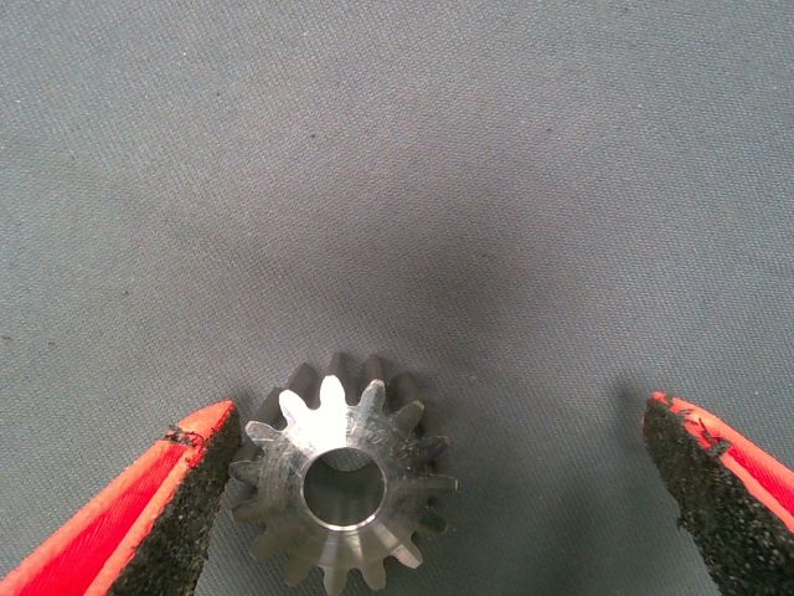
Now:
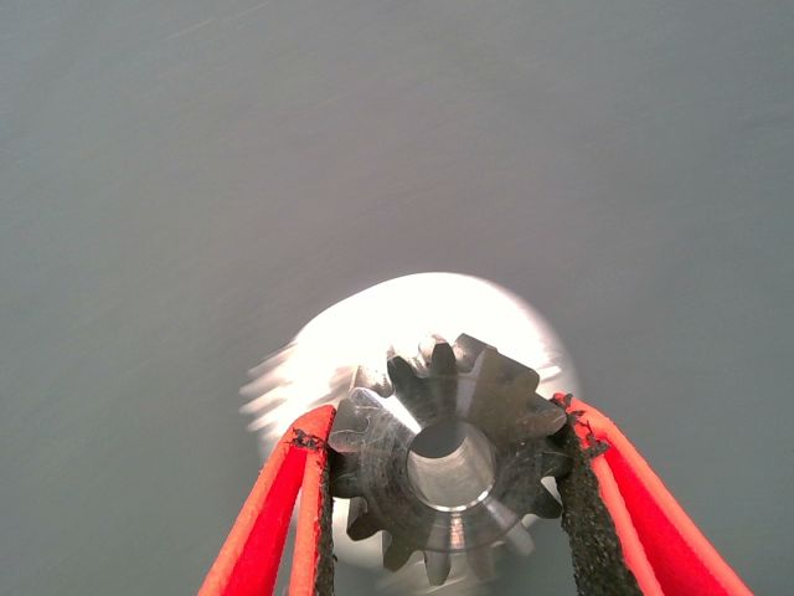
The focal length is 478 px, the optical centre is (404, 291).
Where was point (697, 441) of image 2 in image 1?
out of view
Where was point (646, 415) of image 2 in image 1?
out of view
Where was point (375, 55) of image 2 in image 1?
[36, 275]
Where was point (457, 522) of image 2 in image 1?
moved
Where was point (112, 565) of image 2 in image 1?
out of view
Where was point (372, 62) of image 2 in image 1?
[33, 292]
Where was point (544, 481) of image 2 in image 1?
on the gripper
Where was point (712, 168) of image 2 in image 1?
[764, 373]
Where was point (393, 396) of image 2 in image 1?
moved
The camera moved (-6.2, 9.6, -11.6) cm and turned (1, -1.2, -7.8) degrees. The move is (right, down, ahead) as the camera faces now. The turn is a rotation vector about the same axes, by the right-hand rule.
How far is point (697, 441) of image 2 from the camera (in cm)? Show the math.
Same point in image 1: out of view, so can't triangulate
Depth ≈ 24.2 cm
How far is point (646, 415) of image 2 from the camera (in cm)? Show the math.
Same point in image 1: out of view, so can't triangulate
Depth ≈ 23.9 cm
